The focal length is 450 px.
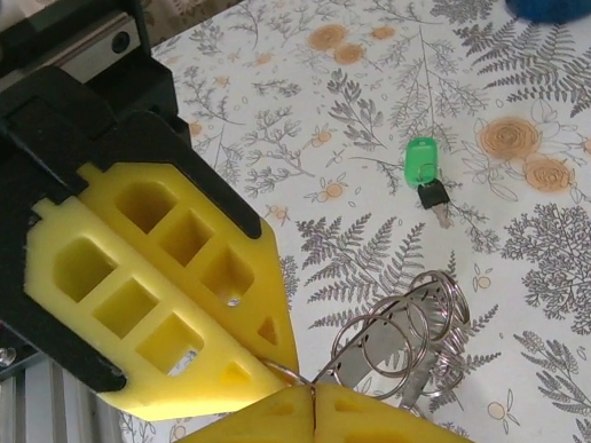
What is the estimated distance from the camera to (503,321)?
24.7cm

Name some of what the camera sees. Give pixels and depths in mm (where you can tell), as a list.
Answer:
- keyring (408, 334)
- green-headed key (425, 161): 315 mm

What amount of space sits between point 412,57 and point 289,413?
37.7 centimetres

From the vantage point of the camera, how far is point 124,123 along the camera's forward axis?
10.1 centimetres

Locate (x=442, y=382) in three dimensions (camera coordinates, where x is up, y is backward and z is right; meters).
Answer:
(-0.088, -0.238, 0.080)

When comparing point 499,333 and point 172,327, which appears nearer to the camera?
point 172,327

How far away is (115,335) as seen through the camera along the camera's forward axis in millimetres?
87

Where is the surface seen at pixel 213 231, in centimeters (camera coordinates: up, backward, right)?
(-0.2, -10.1, -1.8)

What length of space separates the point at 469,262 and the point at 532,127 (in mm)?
119

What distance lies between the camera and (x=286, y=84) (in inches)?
16.70

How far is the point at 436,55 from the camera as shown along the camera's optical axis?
386mm

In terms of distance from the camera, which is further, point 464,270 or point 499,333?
point 464,270

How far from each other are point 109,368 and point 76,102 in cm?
5.7

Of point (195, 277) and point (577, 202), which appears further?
point (577, 202)

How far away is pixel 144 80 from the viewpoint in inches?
5.24

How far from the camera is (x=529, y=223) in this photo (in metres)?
0.275

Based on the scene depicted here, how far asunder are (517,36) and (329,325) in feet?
0.952

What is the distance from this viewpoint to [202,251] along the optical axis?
0.099 metres
